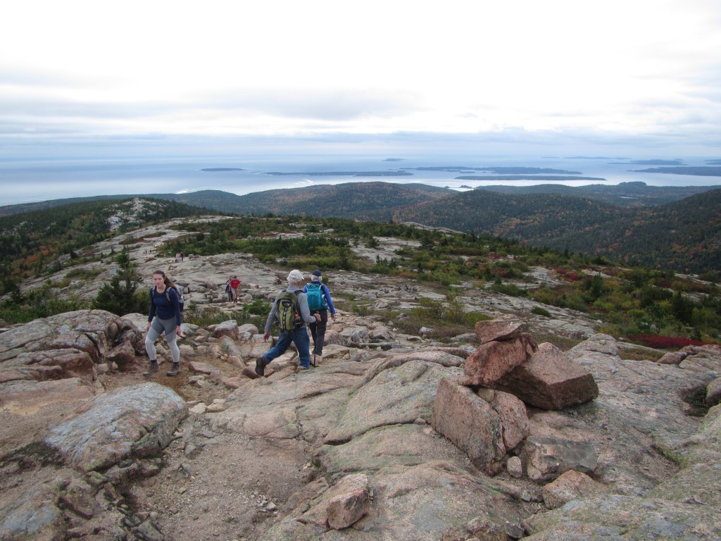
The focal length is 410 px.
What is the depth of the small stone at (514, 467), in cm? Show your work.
Edge pixels: (515, 456), (515, 478)
Physical size ≈ 20.9 cm
Size in the image = 478 − 456 = 22 px
Distance from the camera = focal length × physical size / size in the image = 410 × 20.9 / 22 = 389.5 cm
